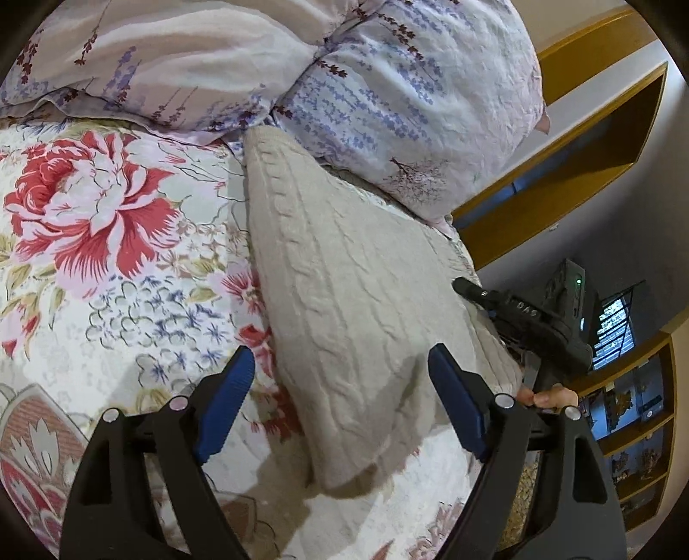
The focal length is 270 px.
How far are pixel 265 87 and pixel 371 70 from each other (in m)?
0.11

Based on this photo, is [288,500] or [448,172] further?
[448,172]

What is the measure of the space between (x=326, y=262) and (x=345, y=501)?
0.453 ft

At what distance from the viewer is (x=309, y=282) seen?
0.13m

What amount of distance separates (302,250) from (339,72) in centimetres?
20.2

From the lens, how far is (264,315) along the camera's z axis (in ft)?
0.50

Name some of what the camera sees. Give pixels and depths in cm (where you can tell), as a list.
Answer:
- floral bedspread [108, 258]
- lavender-print pillows [387, 94]: 22.9 cm
- beige cable-knit sweater [345, 275]

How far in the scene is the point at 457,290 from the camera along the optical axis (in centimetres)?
27.1

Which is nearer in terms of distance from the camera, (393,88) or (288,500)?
(288,500)

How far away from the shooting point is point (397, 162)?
12.52 inches

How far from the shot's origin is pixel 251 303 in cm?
14.8

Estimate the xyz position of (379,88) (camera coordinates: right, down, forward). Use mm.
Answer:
(38, -202, 221)

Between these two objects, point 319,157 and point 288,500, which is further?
point 319,157

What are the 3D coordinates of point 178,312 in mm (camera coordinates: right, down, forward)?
(-81, 15, 112)

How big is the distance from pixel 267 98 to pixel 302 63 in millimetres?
48

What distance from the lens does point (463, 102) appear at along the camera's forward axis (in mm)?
253

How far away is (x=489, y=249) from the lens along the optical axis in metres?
1.60

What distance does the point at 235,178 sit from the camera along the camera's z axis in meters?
0.18
